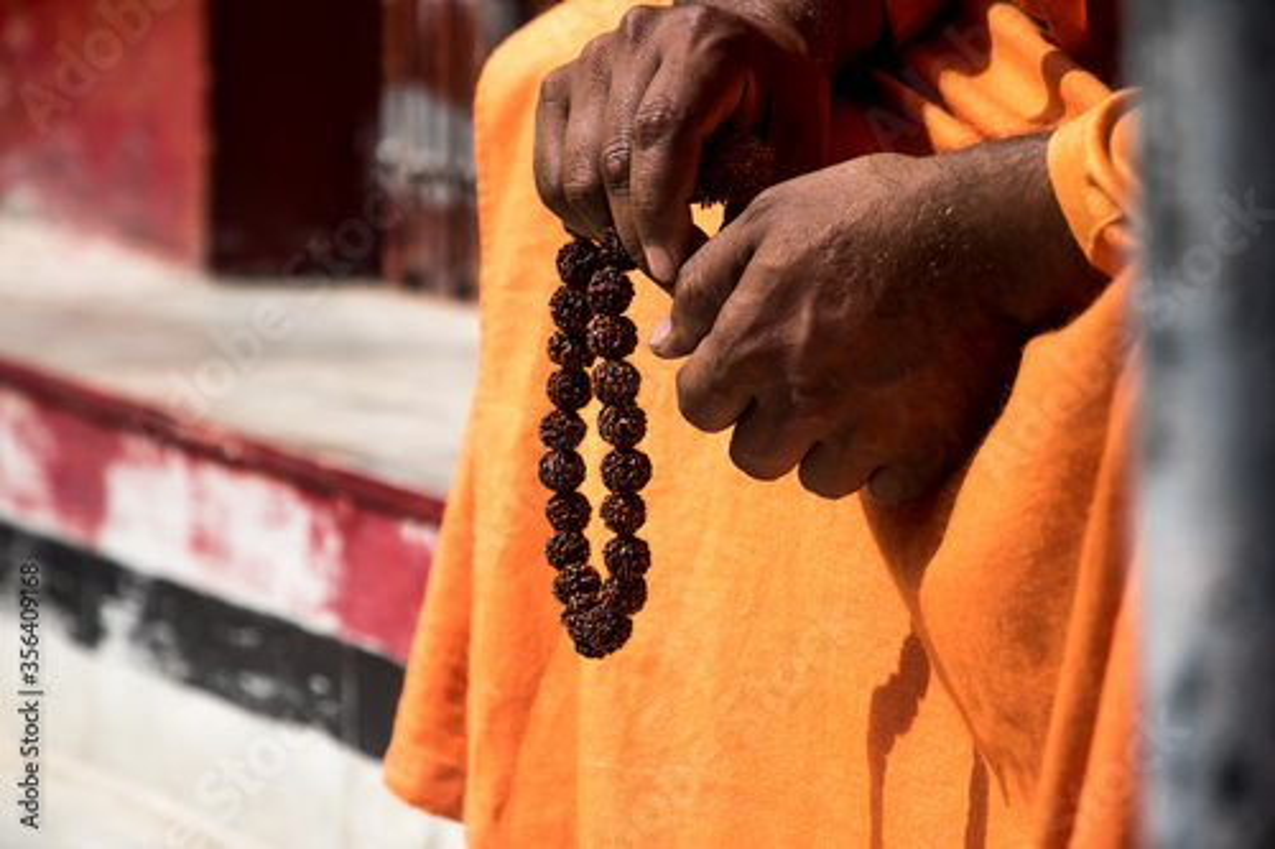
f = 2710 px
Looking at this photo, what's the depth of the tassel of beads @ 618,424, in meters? I'd say 0.833 meters.
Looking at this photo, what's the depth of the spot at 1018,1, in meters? I'd say 0.881 meters.
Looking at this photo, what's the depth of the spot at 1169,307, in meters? I'd say 0.493 meters.
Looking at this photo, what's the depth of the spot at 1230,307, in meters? I'd say 0.482 meters.
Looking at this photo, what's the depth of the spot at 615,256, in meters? I'd say 0.830 meters.
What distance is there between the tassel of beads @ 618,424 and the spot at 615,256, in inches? approx 2.0 inches
